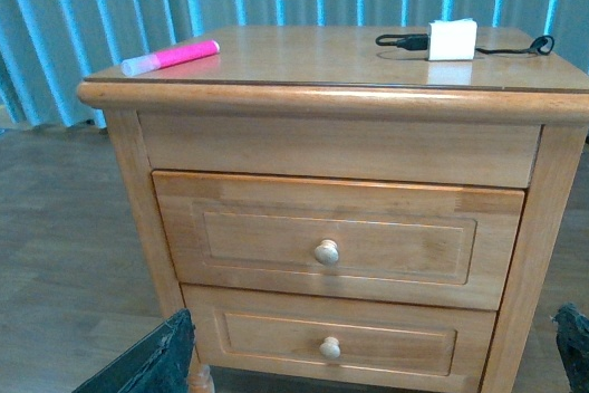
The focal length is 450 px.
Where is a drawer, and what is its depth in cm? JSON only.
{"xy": [408, 242], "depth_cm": 45.3}
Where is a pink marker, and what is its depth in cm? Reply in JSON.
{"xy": [145, 64], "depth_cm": 43.4}
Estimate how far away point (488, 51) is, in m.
0.501
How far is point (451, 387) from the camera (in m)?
0.566
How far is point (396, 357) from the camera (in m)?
0.551
